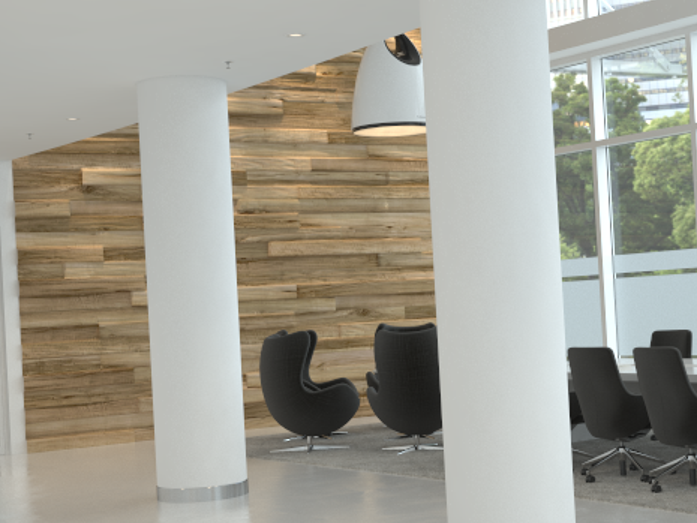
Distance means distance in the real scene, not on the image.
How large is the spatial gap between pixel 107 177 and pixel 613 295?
6.09 metres

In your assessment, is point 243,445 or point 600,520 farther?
point 243,445

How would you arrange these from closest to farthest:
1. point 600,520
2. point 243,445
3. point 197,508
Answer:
point 600,520, point 197,508, point 243,445

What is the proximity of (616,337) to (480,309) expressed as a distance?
32.0 ft

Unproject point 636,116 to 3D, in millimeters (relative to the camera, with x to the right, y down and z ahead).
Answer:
(3419, -1731, 15583)

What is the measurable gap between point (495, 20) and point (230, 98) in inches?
370

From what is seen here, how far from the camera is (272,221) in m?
15.8

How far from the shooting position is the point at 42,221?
1460 centimetres

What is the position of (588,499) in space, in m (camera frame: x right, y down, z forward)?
(1.57, 1.56, 8.58)

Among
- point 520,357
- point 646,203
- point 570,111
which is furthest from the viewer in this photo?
point 570,111

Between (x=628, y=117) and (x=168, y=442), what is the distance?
806cm

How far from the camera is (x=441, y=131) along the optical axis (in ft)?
21.9

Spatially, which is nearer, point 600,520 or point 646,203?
point 600,520

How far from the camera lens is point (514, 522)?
255 inches

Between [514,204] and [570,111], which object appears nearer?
[514,204]

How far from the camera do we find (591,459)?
10.6m

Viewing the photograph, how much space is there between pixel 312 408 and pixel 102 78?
392cm

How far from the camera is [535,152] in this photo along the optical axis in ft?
21.7

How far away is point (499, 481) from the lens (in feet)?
21.3

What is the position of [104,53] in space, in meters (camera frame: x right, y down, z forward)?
(-1.59, -1.37, 8.94)

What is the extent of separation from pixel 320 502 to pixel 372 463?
78.7 inches

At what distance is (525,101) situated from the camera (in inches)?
260

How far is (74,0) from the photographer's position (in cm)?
745
